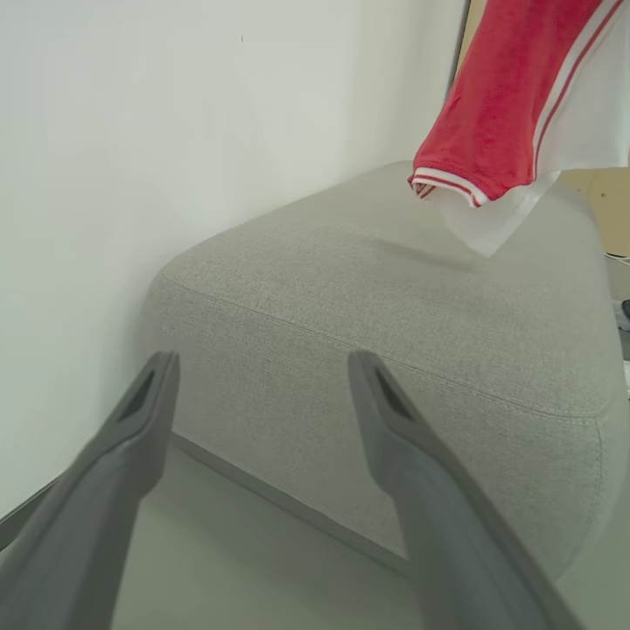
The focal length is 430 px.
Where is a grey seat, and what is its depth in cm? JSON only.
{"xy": [395, 306], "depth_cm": 43.5}
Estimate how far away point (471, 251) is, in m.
0.54
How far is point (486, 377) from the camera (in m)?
0.37
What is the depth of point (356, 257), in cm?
51.5
